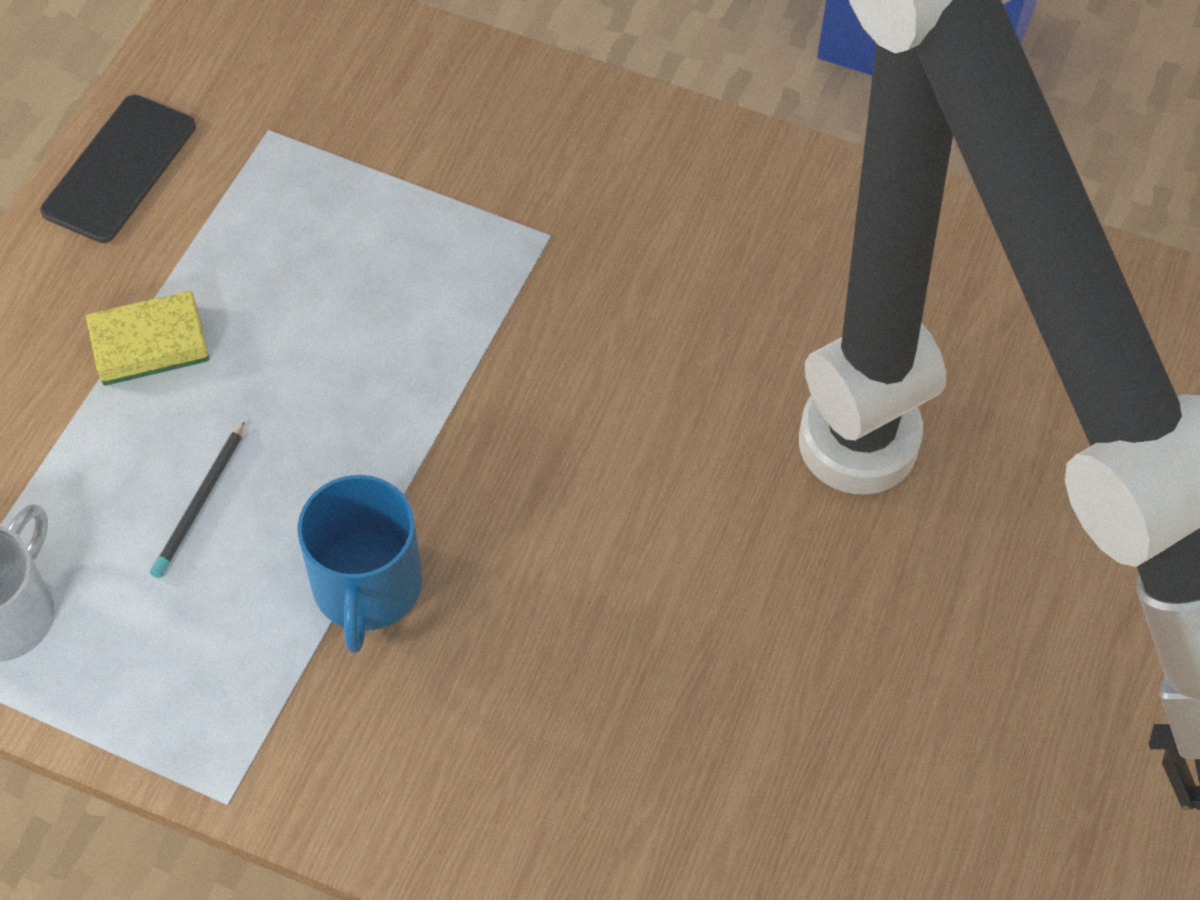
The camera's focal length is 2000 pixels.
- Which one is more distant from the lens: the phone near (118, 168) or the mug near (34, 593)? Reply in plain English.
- the phone
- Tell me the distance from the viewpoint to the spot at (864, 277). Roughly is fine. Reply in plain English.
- Its depth is about 1.4 m.
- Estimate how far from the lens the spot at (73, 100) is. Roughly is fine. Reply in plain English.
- Depth: 2.8 m.
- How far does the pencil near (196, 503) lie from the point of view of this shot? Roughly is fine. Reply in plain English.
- Somewhere near 1.6 m.
